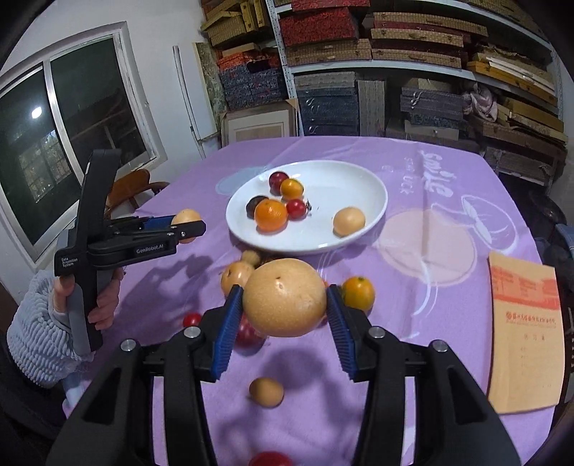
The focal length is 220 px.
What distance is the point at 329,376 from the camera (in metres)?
0.166

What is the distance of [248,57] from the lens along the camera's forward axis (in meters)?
1.285

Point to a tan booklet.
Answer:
(522, 337)

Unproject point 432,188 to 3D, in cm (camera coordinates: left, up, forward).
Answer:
(-29.1, 9.3, 35.1)

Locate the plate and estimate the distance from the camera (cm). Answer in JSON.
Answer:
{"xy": [323, 247], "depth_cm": 24.5}

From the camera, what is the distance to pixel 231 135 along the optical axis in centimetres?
153.1

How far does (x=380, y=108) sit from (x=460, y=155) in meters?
0.820

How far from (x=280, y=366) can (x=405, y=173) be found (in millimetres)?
432

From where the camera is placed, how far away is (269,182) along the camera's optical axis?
405mm

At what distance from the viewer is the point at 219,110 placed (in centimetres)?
151.9

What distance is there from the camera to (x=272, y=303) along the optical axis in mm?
100

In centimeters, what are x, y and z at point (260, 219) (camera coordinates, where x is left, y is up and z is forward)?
(3.2, 2.3, 31.3)

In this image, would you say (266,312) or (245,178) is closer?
(266,312)

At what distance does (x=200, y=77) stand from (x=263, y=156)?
127.7cm

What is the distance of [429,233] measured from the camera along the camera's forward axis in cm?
26.8

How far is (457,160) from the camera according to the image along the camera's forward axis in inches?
16.88

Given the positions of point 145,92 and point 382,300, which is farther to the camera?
point 145,92

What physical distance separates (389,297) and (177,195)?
56.0 centimetres
